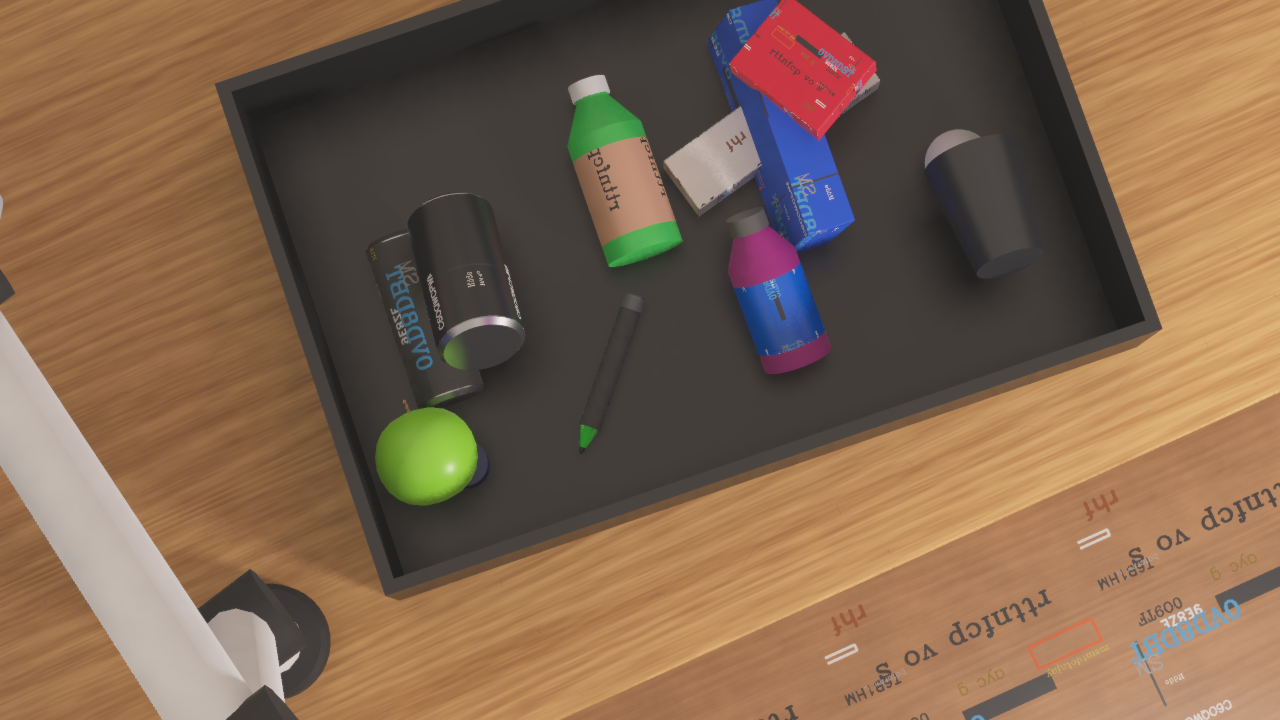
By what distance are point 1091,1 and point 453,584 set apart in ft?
2.207

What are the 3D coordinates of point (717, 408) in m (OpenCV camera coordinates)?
(0.060, 0.037, 2.288)

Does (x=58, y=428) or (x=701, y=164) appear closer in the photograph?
(x=58, y=428)

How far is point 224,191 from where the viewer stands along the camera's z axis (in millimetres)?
2312

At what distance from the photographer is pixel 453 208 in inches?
86.78

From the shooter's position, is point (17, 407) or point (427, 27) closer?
point (17, 407)

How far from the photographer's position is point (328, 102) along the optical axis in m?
2.316

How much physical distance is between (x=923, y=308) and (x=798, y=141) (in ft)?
0.574

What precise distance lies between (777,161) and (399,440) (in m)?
0.352

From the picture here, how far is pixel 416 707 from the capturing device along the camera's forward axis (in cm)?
226.8

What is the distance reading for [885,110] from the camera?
2312mm

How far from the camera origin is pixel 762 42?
7.261 ft

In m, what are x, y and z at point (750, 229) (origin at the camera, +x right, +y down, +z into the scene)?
(0.083, -0.098, 2.227)

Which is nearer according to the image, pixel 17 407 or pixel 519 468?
pixel 17 407

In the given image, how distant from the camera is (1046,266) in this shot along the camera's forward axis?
2.298 m

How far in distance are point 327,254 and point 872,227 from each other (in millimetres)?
423

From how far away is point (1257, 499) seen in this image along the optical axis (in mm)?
2901
